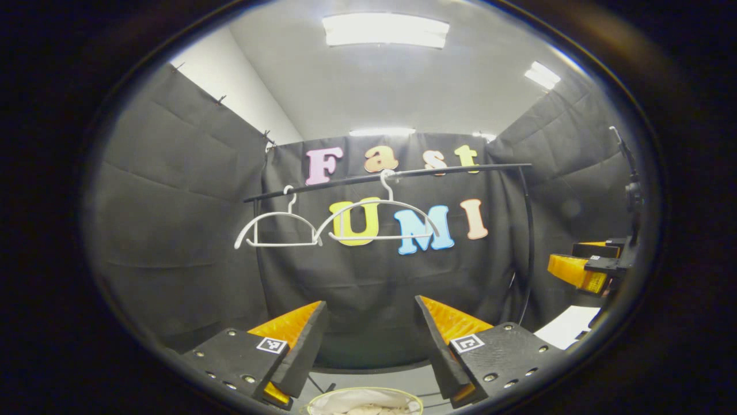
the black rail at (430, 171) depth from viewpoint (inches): 19.9
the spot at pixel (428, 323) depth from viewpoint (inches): 4.5
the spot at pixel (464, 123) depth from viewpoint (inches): 93.8
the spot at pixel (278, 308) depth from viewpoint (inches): 35.7
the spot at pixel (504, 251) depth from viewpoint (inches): 34.9
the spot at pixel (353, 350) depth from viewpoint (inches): 29.4
